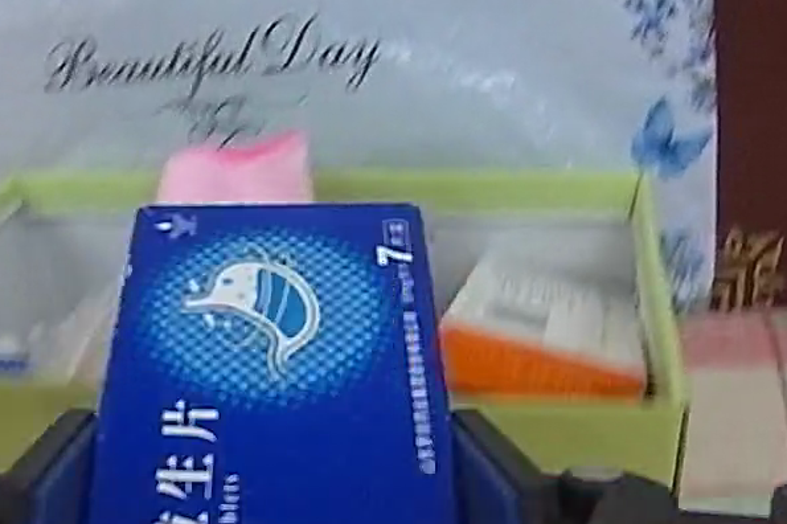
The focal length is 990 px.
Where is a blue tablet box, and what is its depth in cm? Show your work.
Location: (274, 459)
Edge pixels: (92, 464), (453, 452)
Size in the image = sqrt((453 - 92)^2 + (464 - 452)^2) = 361 px
Physical size: about 4.8 cm
Depth = focal length * physical size / size in the image = 990 * 4.8 / 361 = 13.2 cm
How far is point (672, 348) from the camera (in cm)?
25.2
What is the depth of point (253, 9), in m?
0.459
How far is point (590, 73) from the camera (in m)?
0.425
